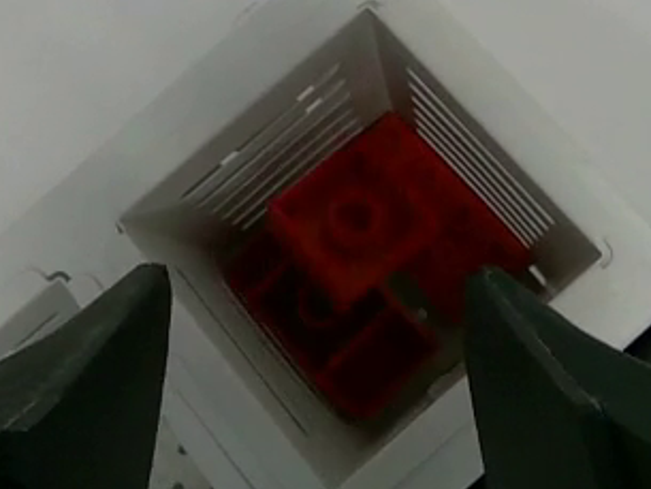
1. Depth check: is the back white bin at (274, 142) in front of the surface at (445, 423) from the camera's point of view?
No
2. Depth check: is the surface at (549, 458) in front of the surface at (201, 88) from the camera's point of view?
Yes
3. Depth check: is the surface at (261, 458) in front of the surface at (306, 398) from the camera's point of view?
Yes
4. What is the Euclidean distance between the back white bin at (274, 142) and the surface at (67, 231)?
roughly 5.6 cm
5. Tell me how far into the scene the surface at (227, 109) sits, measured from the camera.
I'd estimate 18.5 cm.
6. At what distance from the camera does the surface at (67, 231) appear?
About 18.8 cm from the camera.
